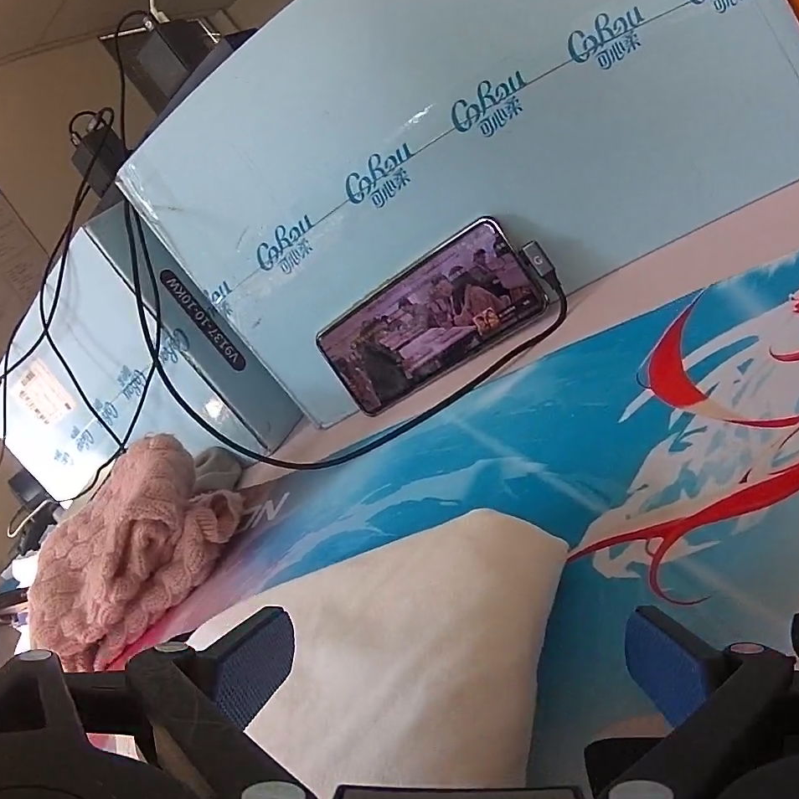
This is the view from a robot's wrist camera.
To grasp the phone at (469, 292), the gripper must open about 7.4cm.
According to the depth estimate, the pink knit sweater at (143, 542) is 37.1cm from the camera.
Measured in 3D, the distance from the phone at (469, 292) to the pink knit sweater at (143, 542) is 27.1cm.
